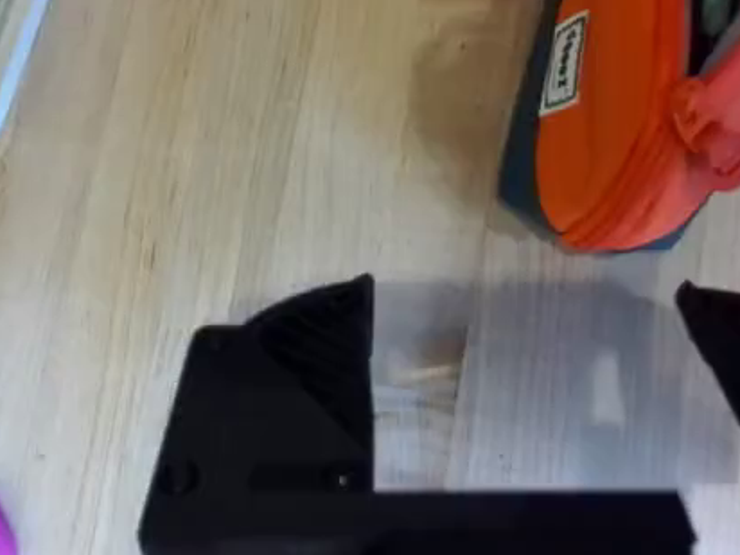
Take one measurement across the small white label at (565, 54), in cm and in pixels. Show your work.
True size ≈ 3.7 cm
Endpoints: (558, 110), (571, 16)
Size in the image = √((571 − 558)² + (110 − 16)²) = 95 px
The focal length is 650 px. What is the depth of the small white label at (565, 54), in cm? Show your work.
Depth = focal length × true size / size in the image = 650 × 3.7 / 95 = 25.3 cm
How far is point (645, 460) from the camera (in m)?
0.271
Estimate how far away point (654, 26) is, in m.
0.208
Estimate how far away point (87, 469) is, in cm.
29.4
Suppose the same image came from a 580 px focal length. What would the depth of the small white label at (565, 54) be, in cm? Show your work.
Depth = focal length × true size / size in the image = 580 × 3.7 / 95 = 22.6 cm
